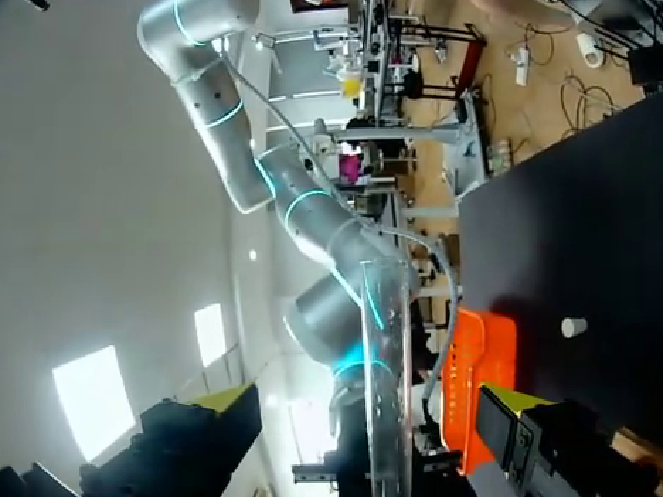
is the surface at 492,77 further away than 300 cm from cam
Write 1 for yes and 0 for no.
0
Looking at this photo, what's the depth of the surface at 153,283?
I'd say 220 cm.
distance the surface at 153,283 and the surface at 274,84
They're about 496 cm apart.
Which object has the greater depth, the surface at 384,50 or the surface at 306,51?
It would be the surface at 306,51.
Depth reading at the surface at 390,221?
The depth is 199 cm.
Determine whether the surface at 531,54 is positioned at a distance of less than 200 cm from the camera. Write 1 for yes and 0 for no.
1
please estimate depth for the surface at 274,84
The camera is 552 cm from the surface at 274,84.
